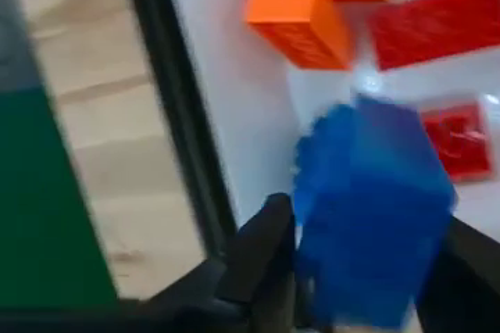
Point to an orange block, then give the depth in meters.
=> (309, 0), 0.201 m
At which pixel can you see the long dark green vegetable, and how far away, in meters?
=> This image doesn't seem to have a long dark green vegetable in it.
